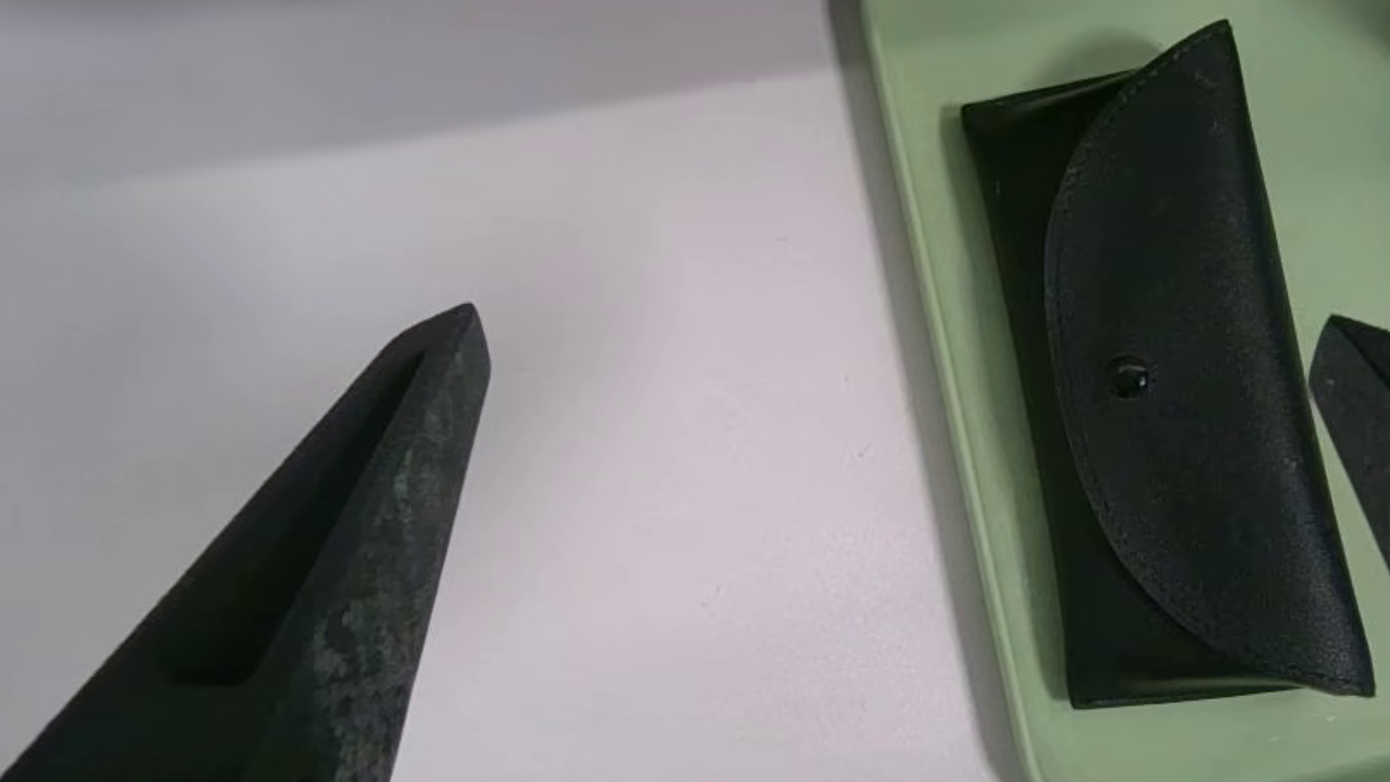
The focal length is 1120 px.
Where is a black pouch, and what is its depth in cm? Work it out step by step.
Position in the image: (1206, 603)
Edges: (1089, 81), (1223, 694)
Size in pixels = √((1223 - 1089)² + (694 - 81)²) = 627 px
True size ≈ 16.0 cm
Distance = focal length × true size / size in pixels = 1120 × 16.0 / 627 = 28.6 cm
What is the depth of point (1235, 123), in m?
0.282
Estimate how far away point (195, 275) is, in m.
0.285
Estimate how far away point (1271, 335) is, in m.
0.275
